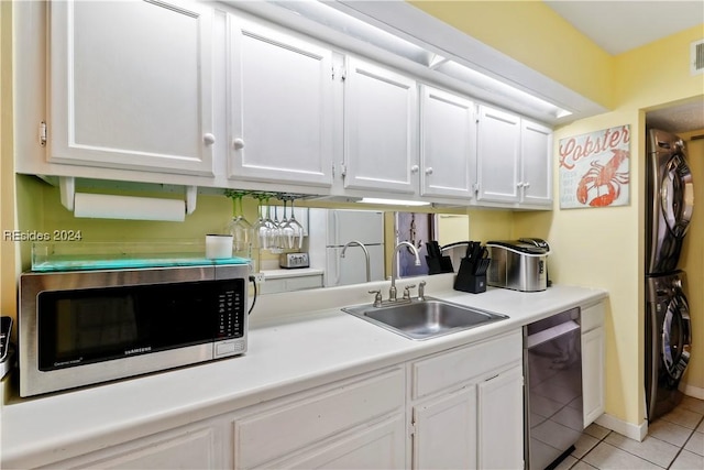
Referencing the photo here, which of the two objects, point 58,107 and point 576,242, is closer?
point 58,107

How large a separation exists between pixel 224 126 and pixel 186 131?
0.14 metres

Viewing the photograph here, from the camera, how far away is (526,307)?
70.4 inches

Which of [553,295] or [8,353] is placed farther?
[553,295]

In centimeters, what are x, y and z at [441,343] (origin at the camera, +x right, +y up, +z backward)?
(35, -43, -127)

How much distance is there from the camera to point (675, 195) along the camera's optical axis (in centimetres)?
225

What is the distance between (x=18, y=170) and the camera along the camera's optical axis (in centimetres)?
89

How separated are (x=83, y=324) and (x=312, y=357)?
67cm

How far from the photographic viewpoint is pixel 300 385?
959 mm

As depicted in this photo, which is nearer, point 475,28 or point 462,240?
point 475,28

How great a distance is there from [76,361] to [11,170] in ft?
1.81

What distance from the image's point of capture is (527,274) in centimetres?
220

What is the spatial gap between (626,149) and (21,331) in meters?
3.05

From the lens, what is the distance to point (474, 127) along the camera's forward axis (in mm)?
1969

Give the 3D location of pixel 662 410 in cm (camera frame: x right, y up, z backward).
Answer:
(220, -124, -227)

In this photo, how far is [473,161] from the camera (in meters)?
1.97

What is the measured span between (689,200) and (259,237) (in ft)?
9.96

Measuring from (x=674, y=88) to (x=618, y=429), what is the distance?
2.19m

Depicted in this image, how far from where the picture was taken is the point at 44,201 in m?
1.15

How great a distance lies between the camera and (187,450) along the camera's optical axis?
0.82m

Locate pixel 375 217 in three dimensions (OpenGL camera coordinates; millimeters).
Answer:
(148, 110, -2004)

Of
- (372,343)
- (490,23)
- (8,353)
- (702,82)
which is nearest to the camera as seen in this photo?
(8,353)

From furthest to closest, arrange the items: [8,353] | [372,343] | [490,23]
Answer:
[490,23], [372,343], [8,353]
